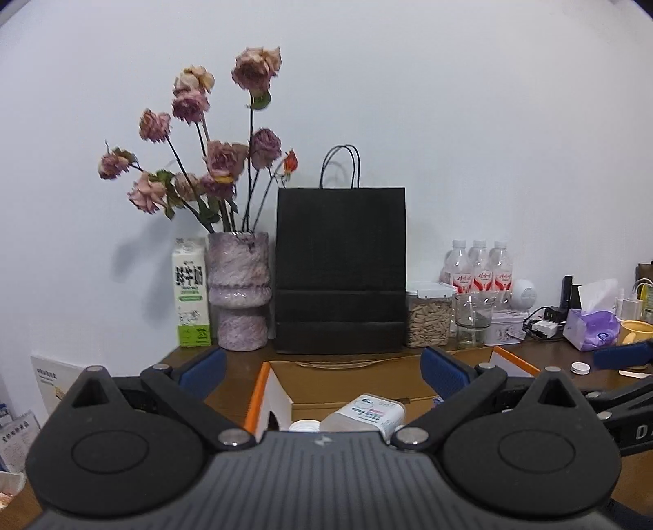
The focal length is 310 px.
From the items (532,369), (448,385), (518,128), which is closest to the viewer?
(448,385)

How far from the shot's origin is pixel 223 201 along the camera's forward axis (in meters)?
0.544

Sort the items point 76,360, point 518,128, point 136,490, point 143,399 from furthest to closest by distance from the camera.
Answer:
point 76,360, point 518,128, point 143,399, point 136,490

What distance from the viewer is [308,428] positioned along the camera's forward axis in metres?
0.307

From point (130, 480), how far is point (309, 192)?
574 mm

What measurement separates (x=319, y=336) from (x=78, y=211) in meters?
0.778

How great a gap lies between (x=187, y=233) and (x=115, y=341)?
397mm

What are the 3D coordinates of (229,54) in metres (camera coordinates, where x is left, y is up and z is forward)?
(0.252, 0.581, 0.625)

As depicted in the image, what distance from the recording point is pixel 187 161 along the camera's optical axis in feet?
2.164

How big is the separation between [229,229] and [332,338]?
11.43 inches

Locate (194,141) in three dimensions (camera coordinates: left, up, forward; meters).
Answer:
(0.319, 0.325, 0.655)

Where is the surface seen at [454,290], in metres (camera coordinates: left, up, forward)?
(-0.271, -0.035, 0.595)

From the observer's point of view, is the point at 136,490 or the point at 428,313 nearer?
the point at 136,490

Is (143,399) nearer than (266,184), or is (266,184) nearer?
(143,399)

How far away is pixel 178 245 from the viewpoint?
23.60 inches

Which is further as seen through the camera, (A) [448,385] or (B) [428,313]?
(B) [428,313]

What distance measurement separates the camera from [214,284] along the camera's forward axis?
0.576 meters

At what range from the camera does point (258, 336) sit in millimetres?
607

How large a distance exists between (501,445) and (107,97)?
106.3cm

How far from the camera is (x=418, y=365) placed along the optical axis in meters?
0.386

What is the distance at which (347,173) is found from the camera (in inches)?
26.35

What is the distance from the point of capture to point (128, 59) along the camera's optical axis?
0.612 metres

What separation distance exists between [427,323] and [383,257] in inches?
6.52
